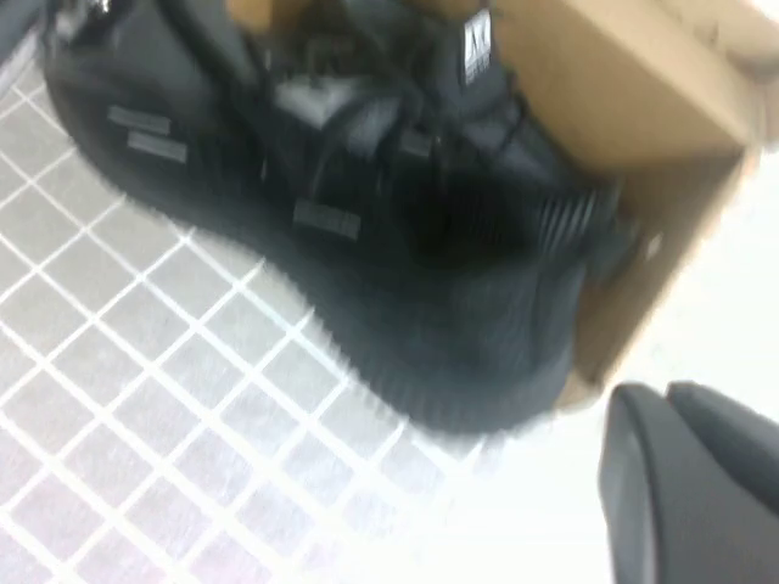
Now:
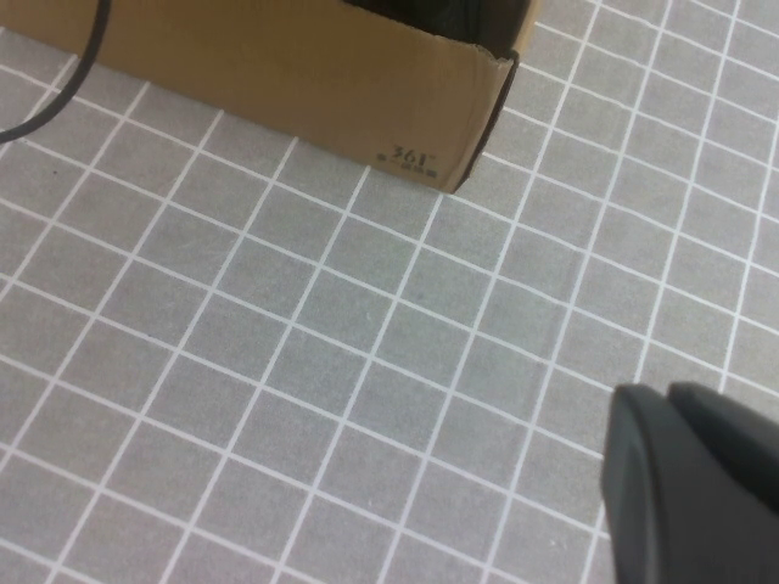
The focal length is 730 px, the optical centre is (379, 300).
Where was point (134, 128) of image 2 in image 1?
[246, 296]
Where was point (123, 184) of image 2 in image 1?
[221, 348]
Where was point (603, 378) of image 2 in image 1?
out of view
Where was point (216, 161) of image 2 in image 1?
[306, 346]
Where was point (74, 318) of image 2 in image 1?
[144, 467]
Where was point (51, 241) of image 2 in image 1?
[146, 387]
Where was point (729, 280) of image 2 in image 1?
out of view
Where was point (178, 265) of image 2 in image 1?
[245, 440]
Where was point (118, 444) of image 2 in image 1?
out of view
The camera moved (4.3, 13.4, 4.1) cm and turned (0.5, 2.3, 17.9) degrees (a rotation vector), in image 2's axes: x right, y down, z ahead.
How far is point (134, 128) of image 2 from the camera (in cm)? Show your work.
Same point in image 1: (246, 296)
Lens distortion: small
With the camera's turn undone = (246, 296) rotated by (-0.5, -2.3, -17.9) degrees = (222, 348)
Shift in y = 348 - 128 = 220 px
Pixels from centre = 348 - 300 = 48 px
Depth = (focal length · move down - pixels from centre · move ahead) / shift = (730 · 13.4 - 48 · 4.1) / 220 = (9782 - 196.8) / 220 = 9585.2 / 220 = 43.6 cm
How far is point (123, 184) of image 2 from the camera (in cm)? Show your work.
Same point in image 1: (221, 348)
Lens distortion: small
With the camera's turn undone = (221, 348) rotated by (-0.5, -2.3, -17.9) degrees = (214, 406)
Shift in y = 406 - 184 = 222 px
Pixels from centre = 406 - 300 = 106 px
Depth = (focal length · move down - pixels from centre · move ahead) / shift = (730 · 13.4 - 106 · 4.1) / 222 = (9782 - 434.6) / 222 = 9347.4 / 222 = 42.1 cm
